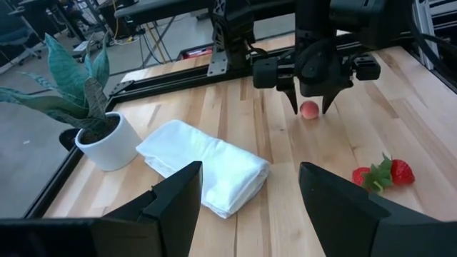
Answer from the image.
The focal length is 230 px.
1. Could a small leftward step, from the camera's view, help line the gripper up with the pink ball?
no
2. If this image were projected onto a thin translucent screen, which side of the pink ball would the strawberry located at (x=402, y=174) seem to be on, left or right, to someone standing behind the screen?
left
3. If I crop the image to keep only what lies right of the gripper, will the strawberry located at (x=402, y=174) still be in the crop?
yes
